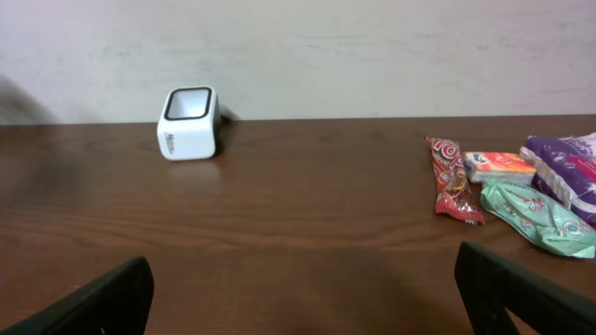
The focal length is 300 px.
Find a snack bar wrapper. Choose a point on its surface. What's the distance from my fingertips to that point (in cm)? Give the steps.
Where the fingertips would meet: at (294, 277), depth ≈ 9.5 cm
Snack bar wrapper: at (547, 223), depth ≈ 29.3 cm
Ahead = object depth − fingertip depth = 29.3 − 9.5 = 19.8 cm
Right of the fingertips ≈ 24.7 cm
Down from the fingertips ≈ 2.2 cm
Straight-line distance = √(ahead² + right² + down²) = √(19.8² + 24.7² + 2.2²) = 31.7 cm
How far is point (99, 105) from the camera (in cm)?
63.2
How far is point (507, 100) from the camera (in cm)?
56.6
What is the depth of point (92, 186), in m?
0.441
